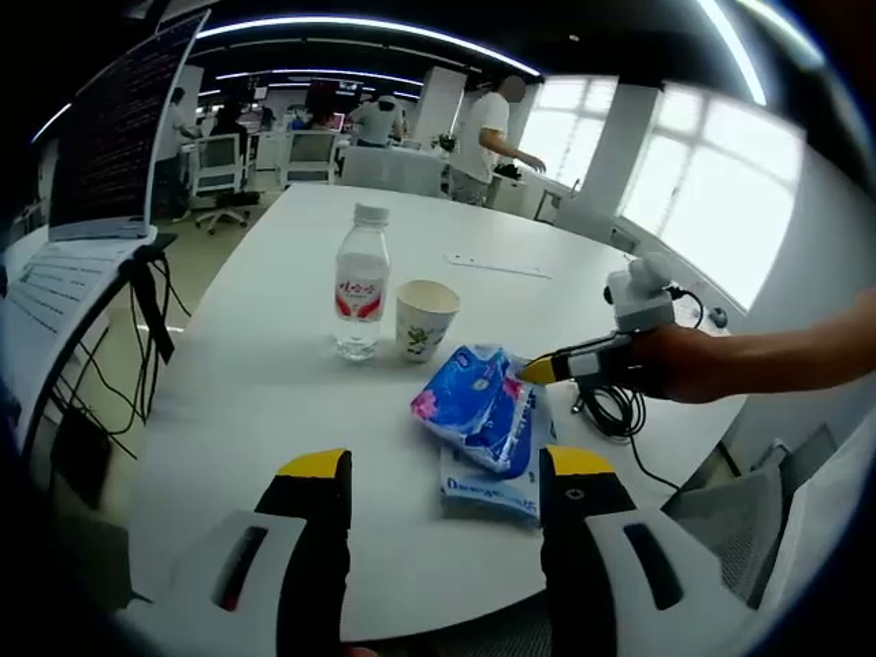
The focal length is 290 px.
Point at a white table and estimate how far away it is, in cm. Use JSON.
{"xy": [247, 397], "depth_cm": 23.5}
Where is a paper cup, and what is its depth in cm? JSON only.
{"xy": [424, 318], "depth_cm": 30.1}
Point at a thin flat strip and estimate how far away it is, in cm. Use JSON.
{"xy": [500, 264], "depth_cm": 67.0}
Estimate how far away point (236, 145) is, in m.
1.55
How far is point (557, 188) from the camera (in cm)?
321.4
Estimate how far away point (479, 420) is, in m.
0.26
